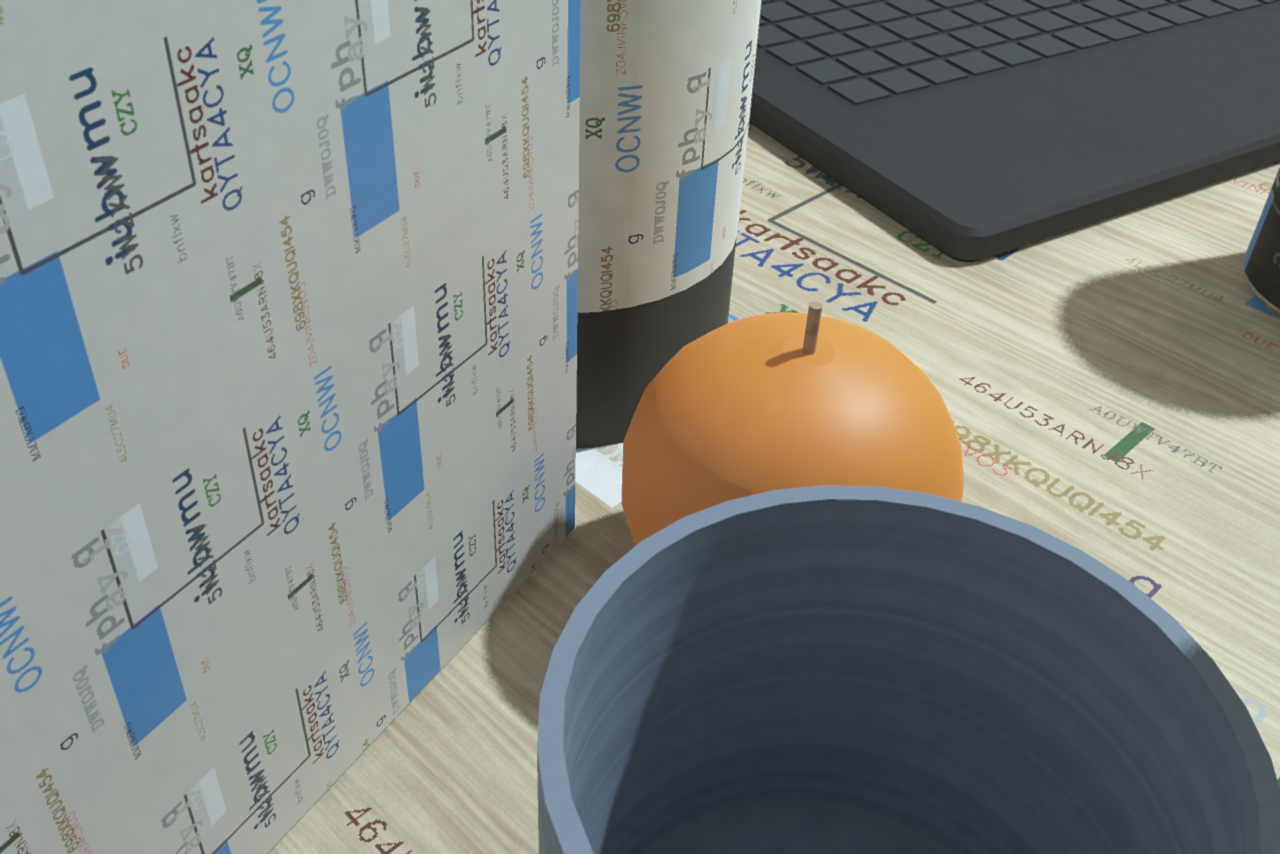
Tell me which of the spot at pixel 150,653 and the spot at pixel 1268,294 is more distant from the lens.
=> My answer is the spot at pixel 1268,294.
whats closer to the camera the spot at pixel 920,372 or the spot at pixel 617,823
=> The spot at pixel 617,823 is nearer.
Depth estimate for the spot at pixel 1210,77, please.
=> About 476mm from the camera.
Need depth of the spot at pixel 548,183 from the camera.
=> Approximately 221mm.
Please tell me the depth of the spot at pixel 633,711 as seen from the camera.
=> Depth: 188mm.
